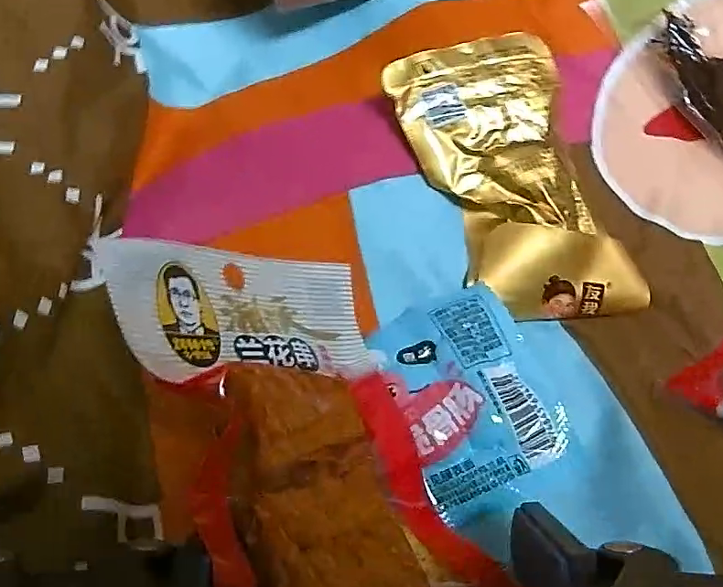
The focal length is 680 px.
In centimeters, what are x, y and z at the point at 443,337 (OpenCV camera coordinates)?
(2.3, 1.3, 19.4)

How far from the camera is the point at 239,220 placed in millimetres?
216

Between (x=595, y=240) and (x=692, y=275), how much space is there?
0.042 meters

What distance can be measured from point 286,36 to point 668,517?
23.5 cm

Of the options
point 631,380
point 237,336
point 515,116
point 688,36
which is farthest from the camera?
point 688,36

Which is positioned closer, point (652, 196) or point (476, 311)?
point (476, 311)

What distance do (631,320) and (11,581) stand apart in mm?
194

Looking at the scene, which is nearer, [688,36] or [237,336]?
[237,336]

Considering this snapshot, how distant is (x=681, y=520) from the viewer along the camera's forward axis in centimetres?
15.8

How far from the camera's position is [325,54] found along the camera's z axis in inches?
10.50

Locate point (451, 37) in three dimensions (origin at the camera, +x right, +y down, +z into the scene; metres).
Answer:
(0.034, -0.100, 0.251)

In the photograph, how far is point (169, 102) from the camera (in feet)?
0.846

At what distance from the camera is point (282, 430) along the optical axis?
0.144 meters

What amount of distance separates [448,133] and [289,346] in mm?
94

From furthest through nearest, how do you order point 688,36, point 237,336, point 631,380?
point 688,36 > point 631,380 > point 237,336

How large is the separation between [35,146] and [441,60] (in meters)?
0.138

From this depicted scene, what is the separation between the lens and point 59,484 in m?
0.157

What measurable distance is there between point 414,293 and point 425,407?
0.132ft

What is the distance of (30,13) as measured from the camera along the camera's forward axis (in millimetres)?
216

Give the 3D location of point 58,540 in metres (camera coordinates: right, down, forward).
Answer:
(-0.076, 0.060, 0.150)

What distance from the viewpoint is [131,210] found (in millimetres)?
223

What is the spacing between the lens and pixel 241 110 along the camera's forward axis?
0.824 feet

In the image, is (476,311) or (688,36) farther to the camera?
(688,36)
